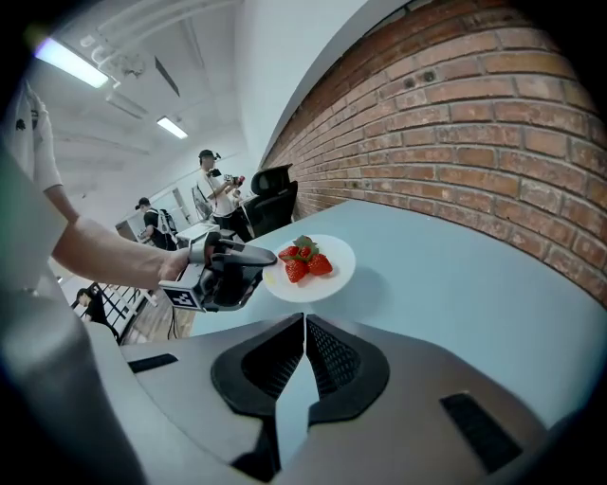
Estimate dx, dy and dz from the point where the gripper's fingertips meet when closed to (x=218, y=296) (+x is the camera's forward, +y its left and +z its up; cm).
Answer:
(9.6, 13.1, -3.5)

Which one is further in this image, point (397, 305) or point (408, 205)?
point (408, 205)

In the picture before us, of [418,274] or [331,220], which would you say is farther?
[331,220]

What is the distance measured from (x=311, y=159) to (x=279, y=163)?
102.6cm

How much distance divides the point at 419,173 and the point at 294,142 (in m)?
1.069

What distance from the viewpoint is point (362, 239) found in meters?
0.396

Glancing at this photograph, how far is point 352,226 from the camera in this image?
1.567ft

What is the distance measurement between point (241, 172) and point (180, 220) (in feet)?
7.102

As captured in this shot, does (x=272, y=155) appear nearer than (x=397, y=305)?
No

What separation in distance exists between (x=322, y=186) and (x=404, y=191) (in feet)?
2.073

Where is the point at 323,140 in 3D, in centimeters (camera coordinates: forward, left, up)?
(72.7, -11.2, 58.4)

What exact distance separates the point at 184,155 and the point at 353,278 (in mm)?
4577

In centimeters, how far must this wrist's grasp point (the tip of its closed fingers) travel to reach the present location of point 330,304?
16.6

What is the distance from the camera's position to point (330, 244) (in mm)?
246

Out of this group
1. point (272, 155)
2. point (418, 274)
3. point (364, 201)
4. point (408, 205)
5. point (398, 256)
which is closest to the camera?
point (418, 274)

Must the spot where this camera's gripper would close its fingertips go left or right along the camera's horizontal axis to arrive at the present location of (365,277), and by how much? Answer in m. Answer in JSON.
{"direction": "right", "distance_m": 0.133}

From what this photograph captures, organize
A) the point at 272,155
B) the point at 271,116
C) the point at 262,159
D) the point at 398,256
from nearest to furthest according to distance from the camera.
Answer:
the point at 398,256
the point at 271,116
the point at 272,155
the point at 262,159

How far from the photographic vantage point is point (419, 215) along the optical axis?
1.307ft

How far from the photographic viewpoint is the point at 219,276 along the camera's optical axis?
217 millimetres

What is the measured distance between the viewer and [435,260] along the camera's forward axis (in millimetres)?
242

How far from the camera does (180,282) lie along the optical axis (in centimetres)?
16.0

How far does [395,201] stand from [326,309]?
0.483 metres

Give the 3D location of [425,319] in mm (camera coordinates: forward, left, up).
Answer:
(162, -182, -118)

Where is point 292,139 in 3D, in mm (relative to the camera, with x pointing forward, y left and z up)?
(1092, 103, 885)

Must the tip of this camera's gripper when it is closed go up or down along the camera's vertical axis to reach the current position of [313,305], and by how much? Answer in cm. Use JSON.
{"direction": "down", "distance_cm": 6.9}

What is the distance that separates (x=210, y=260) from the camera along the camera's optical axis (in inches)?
8.00

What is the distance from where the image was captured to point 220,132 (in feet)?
9.137
